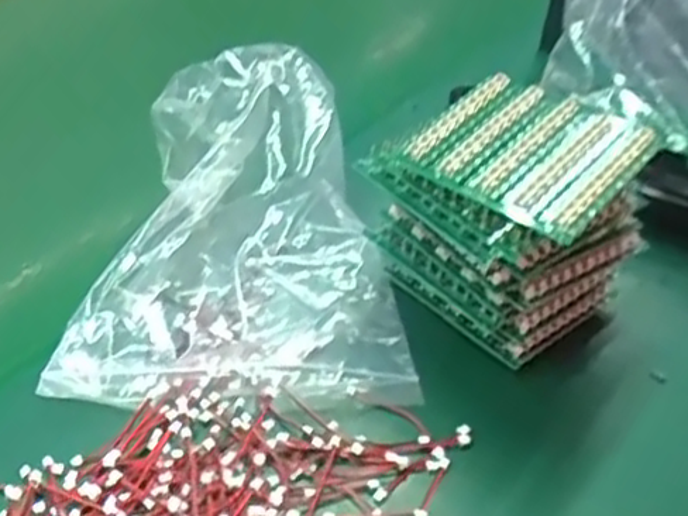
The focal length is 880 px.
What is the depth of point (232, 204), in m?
0.427
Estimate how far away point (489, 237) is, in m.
0.376
